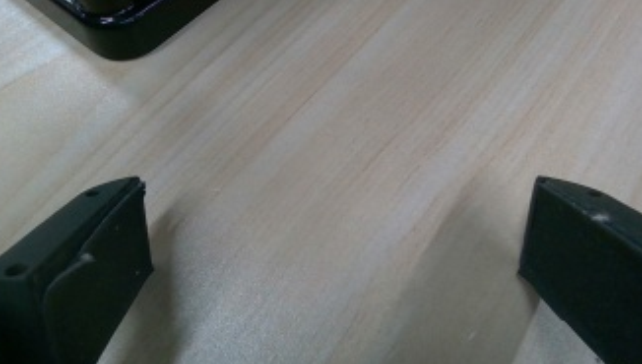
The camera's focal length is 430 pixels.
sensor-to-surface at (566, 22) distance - 14.4 cm
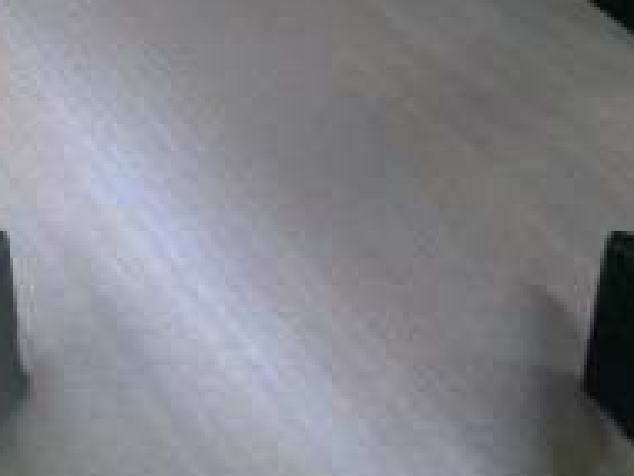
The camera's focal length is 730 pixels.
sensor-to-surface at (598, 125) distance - 12.8 cm
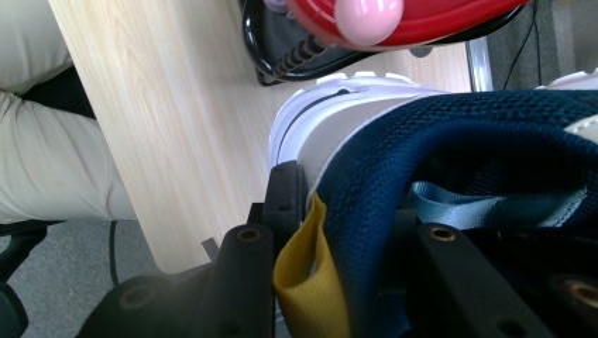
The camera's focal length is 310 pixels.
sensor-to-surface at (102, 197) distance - 49.9 cm
